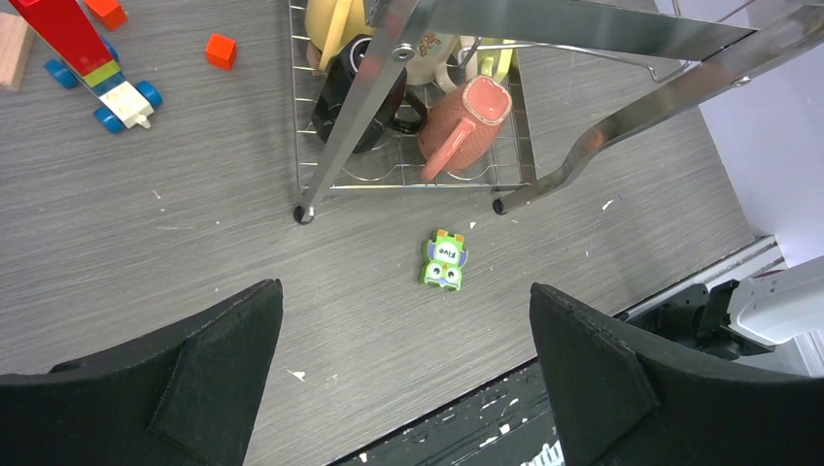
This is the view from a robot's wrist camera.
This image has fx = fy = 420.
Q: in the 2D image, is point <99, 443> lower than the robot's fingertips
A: Yes
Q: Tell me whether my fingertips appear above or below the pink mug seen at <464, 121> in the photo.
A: Below
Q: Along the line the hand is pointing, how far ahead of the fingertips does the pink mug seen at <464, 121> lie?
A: 0.271 m
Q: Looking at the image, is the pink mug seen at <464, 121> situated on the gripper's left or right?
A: Right
